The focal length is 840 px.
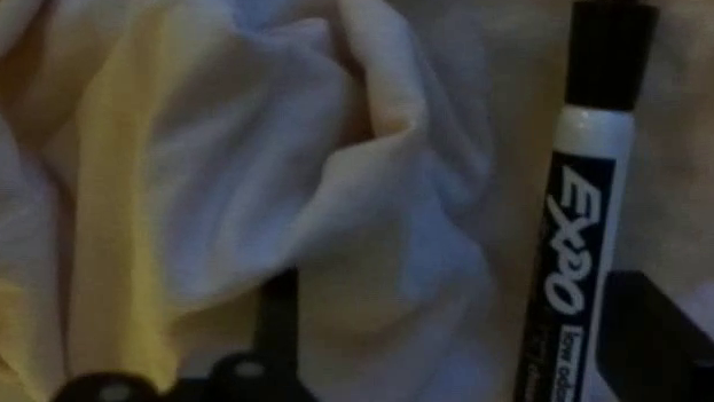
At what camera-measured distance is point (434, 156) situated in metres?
0.199

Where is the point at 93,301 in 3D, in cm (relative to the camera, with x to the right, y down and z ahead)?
(-6.3, 2.4, 19.6)

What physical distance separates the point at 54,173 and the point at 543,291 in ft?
0.397

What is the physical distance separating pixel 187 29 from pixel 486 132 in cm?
8.0

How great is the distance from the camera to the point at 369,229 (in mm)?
169

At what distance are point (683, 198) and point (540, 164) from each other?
1.41 inches

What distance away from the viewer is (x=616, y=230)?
7.90 inches

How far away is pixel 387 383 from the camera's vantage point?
19.6 centimetres

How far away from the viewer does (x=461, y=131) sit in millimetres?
202

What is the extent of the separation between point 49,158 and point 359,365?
3.49 inches

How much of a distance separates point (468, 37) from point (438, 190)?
1.43 inches

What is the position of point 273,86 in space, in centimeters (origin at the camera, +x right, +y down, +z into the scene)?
(-1.7, -2.3, 16.6)

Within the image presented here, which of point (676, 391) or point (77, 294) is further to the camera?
point (77, 294)

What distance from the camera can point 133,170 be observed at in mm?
175

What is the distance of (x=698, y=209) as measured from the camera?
21.2 centimetres

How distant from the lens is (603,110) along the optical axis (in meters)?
0.193

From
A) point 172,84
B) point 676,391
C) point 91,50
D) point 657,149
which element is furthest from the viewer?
point 657,149

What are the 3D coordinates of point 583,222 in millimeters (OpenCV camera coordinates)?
(52, 5, 197)

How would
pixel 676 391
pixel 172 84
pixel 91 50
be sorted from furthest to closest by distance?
pixel 91 50 > pixel 172 84 > pixel 676 391

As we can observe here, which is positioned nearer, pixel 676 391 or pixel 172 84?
pixel 676 391

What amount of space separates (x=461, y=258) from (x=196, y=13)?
0.082 meters

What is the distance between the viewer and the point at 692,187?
0.689ft
